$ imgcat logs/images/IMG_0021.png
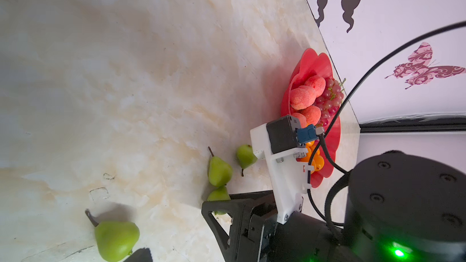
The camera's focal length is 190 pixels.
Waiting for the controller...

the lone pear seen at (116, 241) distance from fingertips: 0.118 m
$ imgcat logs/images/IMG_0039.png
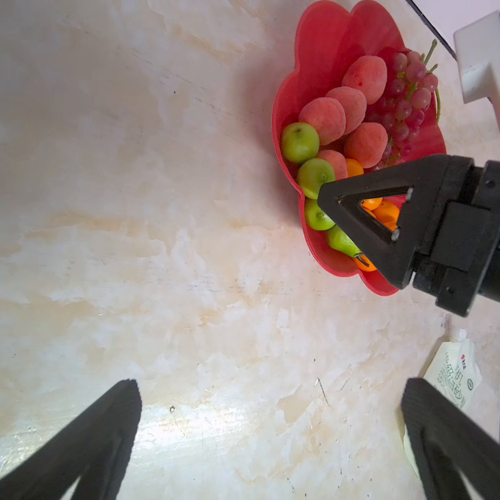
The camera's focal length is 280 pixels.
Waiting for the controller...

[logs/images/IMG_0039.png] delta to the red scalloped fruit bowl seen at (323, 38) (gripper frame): 0.051 m to the right, 0.124 m up and 0.226 m forward
